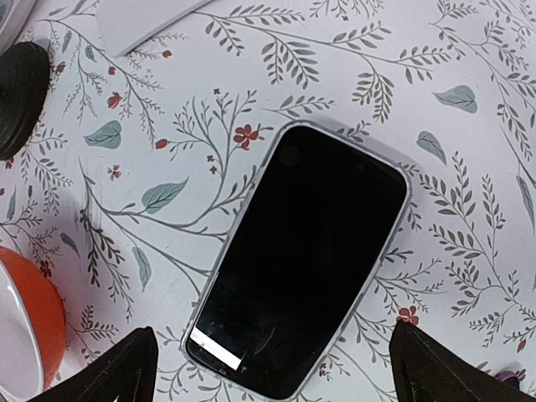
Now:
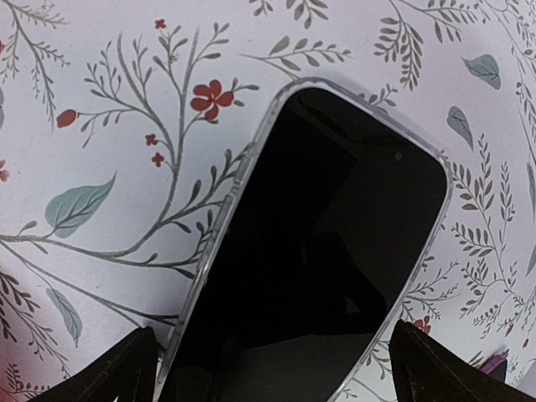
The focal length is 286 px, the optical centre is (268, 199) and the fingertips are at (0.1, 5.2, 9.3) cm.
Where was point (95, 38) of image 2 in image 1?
[179, 98]
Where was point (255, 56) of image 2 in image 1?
[271, 109]
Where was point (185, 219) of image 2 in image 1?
[227, 206]
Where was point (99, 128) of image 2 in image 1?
[180, 150]
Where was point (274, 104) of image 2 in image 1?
[276, 137]
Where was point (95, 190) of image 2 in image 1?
[175, 186]
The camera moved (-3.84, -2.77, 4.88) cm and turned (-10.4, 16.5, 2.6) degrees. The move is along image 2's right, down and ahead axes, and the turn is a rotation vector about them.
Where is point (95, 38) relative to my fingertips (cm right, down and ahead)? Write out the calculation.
In image 1: (179, 98)
Lens distortion: too large to triangulate
Estimated depth: about 7.5 cm
Right of the camera: about -5.9 cm
Down from the camera: about -5.5 cm
From the fingertips = (right, down, depth) - fingertips = (-5.9, -5.5, 7.5) - (0.1, 5.2, 9.3) = (-6.0, -10.7, -1.8) cm
Would closing now pinch that exact spot? no
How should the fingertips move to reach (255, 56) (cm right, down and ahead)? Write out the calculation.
In image 1: (271, 109)
Lens distortion: large, but it mostly cancels out here
Corrected for the turn = (271, 109) rotated by (10.4, -16.5, -2.6) degrees = (177, 44)
Parallax in x = 177 - 255 = -78 px
Pixels from centre = 177 - 268 = -91 px
Depth = (focal length * move right - pixels from centre * move ahead) / parallax = (286 * (-3.84) - (-91) * 4.88) / (-78) = (-1098.24 - (-444.08)) / (-78) = -654.16 / (-78) = 8.4 cm
Right of the camera: about -0.4 cm
Down from the camera: about -4.6 cm
From the fingertips = (right, down, depth) - fingertips = (-0.4, -4.6, 8.4) - (0.1, 5.2, 9.3) = (-0.5, -9.8, -0.9) cm
Would closing now pinch that exact spot? no
